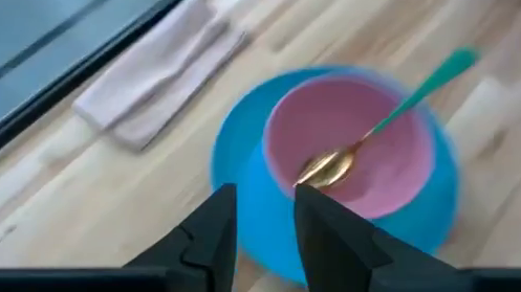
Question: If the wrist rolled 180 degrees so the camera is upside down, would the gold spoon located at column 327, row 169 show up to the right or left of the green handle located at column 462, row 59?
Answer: Right

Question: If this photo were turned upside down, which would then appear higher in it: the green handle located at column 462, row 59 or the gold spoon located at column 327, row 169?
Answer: The gold spoon

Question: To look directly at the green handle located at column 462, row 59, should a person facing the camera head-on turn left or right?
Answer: Left

